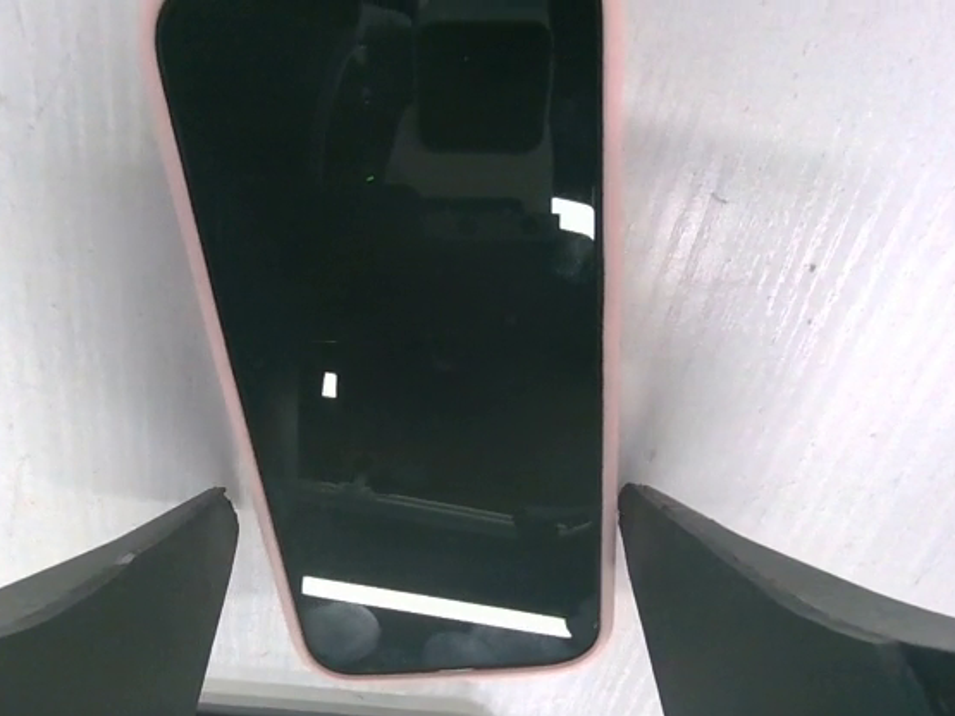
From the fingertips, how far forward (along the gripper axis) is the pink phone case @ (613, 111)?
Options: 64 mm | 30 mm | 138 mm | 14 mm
30 mm
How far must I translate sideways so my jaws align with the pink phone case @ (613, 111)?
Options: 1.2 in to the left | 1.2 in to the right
1.2 in to the right
